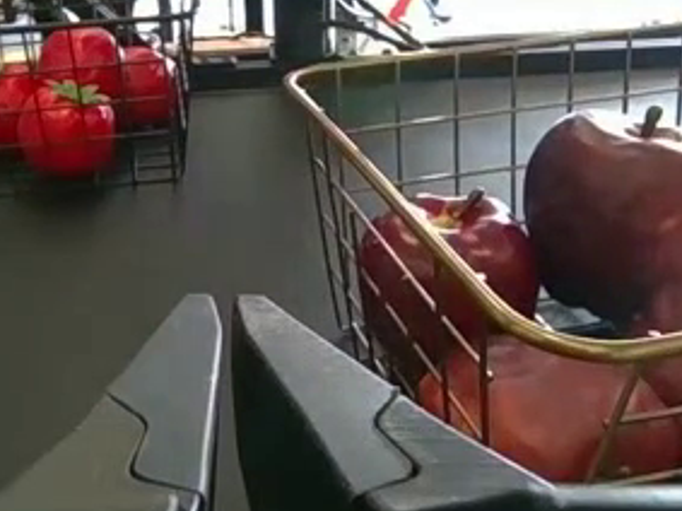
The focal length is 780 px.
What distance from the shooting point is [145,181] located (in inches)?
20.62

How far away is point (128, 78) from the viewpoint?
0.566 m

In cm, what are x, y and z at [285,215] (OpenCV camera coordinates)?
(-3.5, -2.4, 48.2)

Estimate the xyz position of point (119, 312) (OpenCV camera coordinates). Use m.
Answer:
(-0.112, 0.029, 0.387)

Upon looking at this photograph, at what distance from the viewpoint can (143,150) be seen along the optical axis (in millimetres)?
580

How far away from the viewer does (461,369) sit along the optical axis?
283mm

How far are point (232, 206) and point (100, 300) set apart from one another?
0.126 metres

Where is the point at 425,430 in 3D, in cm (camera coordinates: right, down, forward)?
(0.7, 1.5, 7.2)

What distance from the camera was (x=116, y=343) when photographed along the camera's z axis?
368 mm

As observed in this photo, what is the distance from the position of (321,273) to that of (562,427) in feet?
0.641

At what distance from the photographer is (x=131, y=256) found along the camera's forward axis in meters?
0.435

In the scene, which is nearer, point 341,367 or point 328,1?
point 341,367

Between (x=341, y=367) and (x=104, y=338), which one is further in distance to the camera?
(x=104, y=338)

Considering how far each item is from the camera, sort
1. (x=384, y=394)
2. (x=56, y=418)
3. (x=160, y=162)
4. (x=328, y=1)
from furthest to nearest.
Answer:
(x=328, y=1) → (x=160, y=162) → (x=56, y=418) → (x=384, y=394)

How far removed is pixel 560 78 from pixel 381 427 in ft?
2.301

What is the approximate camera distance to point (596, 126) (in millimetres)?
328

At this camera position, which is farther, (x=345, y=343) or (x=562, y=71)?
(x=562, y=71)

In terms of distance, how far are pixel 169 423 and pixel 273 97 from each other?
63.4cm

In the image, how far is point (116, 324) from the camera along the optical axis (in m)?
0.378

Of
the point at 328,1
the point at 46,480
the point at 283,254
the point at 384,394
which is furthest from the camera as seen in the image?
the point at 328,1

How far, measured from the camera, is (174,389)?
2.96 inches

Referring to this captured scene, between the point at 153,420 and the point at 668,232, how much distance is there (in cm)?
27.9
